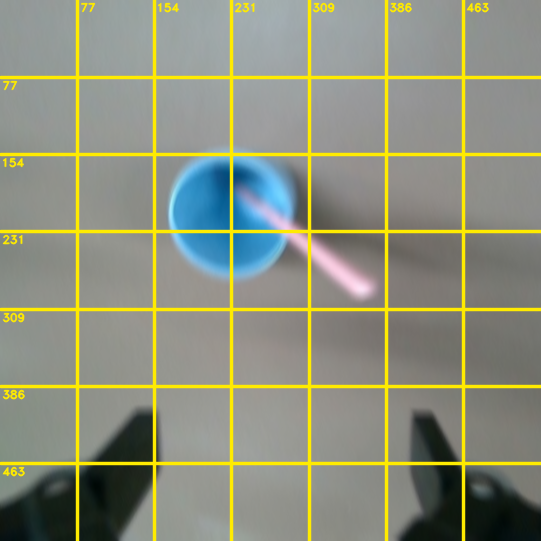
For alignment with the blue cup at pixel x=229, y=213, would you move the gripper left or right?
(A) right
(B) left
B
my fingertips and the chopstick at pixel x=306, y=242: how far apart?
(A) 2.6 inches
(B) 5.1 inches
B
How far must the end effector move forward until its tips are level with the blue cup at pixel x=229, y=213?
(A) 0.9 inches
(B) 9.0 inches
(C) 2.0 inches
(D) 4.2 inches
B
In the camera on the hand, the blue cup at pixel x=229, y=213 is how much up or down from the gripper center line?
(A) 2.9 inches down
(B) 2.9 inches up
B
